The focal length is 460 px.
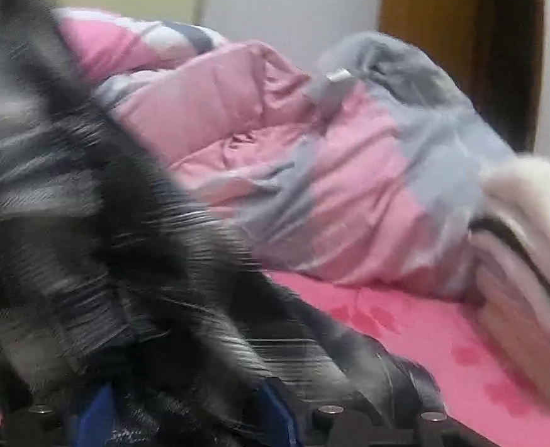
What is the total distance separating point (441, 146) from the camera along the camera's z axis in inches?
30.73

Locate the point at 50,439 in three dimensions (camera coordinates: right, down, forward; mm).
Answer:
(-40, 39, 73)

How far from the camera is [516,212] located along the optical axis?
0.504 m

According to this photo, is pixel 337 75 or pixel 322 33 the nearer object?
pixel 337 75

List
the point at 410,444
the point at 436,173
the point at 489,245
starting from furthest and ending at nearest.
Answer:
the point at 436,173 → the point at 489,245 → the point at 410,444

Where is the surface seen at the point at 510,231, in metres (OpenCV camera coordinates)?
(0.283, 0.003, 0.517)

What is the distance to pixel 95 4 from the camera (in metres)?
2.007

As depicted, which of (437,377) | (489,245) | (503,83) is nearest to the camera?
(437,377)

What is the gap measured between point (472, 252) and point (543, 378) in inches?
9.88

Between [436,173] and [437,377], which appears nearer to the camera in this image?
[437,377]

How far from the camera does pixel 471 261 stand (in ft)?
2.156

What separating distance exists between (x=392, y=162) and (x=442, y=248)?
15.5 centimetres

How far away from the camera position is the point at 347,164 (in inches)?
27.52

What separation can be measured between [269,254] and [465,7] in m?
2.390

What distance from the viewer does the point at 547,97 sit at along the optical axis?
1745 millimetres

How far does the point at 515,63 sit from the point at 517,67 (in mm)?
25

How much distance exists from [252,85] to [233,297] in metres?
0.740

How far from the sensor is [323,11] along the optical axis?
8.056 ft

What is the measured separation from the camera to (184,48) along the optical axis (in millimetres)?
851

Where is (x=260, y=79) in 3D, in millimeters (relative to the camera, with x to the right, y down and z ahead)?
(-19, -259, 826)

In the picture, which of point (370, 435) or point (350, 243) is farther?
point (350, 243)

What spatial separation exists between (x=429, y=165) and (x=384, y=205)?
13.2 cm

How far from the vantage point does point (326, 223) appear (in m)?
0.655
